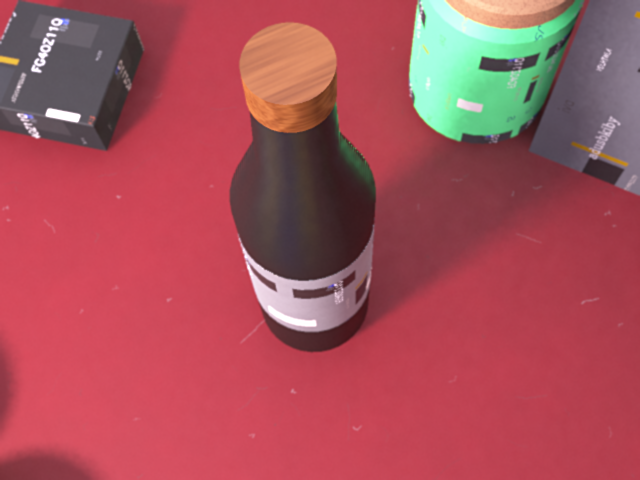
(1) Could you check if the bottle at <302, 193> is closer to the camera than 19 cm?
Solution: no
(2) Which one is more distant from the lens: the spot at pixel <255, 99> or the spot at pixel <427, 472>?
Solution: the spot at pixel <427, 472>
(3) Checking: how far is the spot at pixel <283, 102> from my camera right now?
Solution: 26.0 cm
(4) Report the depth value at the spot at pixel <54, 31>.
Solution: 51.6 cm
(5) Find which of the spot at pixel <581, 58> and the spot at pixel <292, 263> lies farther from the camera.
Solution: the spot at pixel <581, 58>
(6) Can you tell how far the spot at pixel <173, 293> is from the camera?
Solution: 48.3 cm
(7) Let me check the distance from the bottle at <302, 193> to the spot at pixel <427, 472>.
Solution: 19.8 cm
